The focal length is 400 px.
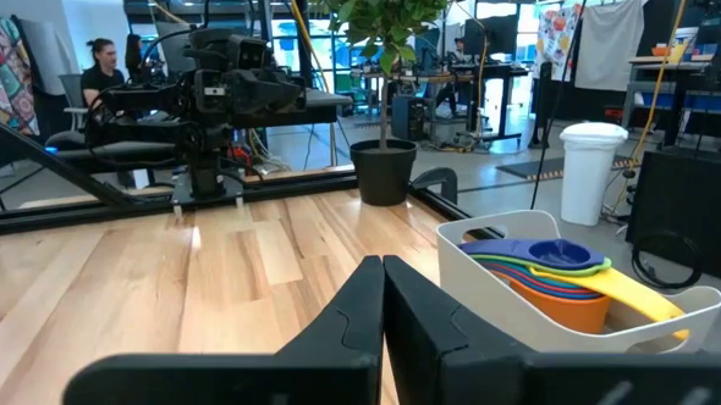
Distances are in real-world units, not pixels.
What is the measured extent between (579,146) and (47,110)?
5715 mm

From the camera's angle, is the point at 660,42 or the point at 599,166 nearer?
the point at 599,166

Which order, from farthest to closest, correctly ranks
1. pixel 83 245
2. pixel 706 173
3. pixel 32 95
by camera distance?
pixel 32 95 → pixel 706 173 → pixel 83 245

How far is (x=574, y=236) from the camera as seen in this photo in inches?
96.89

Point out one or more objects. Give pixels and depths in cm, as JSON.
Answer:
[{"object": "measuring cups", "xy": [559, 277], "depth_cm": 35.3}]

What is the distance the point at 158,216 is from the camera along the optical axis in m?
0.651

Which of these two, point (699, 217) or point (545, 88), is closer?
point (699, 217)

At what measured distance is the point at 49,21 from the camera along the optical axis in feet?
14.820

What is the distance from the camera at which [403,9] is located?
0.585 m

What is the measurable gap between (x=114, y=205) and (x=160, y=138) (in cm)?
14.0

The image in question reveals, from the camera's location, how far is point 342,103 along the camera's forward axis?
1082mm

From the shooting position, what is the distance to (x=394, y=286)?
0.087m

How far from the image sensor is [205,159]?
69.0 centimetres

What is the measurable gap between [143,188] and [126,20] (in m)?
5.397

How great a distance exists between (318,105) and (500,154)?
3.657m

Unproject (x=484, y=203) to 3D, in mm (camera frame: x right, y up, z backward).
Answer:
(888, -4, -2881)

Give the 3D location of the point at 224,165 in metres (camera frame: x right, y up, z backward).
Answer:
(-0.259, 0.071, -0.746)

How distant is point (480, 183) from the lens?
333.4 centimetres
